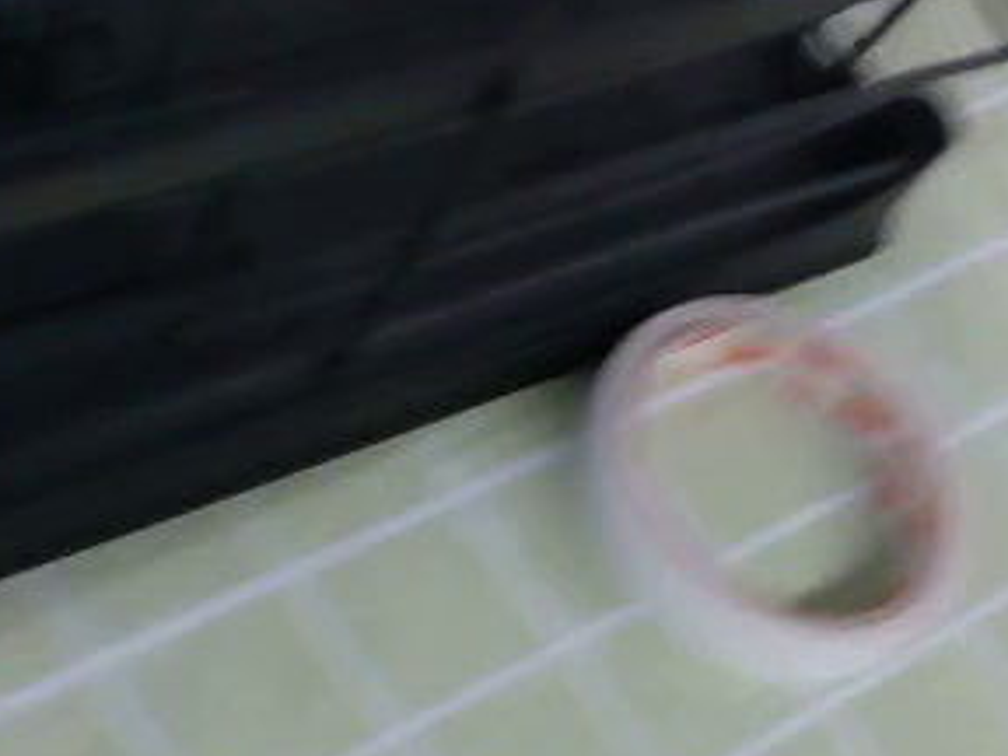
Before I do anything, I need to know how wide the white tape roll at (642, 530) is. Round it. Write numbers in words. Nine centimetres
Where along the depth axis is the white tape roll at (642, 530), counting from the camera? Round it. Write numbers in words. Forty-six centimetres
